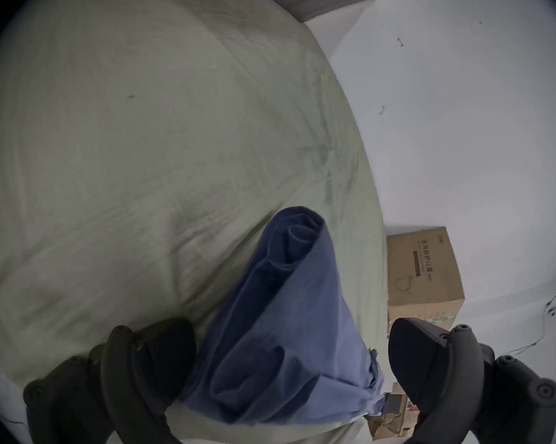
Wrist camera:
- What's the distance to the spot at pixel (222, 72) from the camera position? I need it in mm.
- 124 millimeters
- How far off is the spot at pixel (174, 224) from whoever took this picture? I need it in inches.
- 3.3 inches
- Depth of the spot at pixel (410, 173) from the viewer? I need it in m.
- 0.998 meters
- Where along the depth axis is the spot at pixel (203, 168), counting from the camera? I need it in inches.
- 4.1 inches
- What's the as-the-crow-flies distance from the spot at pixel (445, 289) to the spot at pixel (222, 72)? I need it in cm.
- 134.8 centimeters
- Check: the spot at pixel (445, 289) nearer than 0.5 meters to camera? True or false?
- False
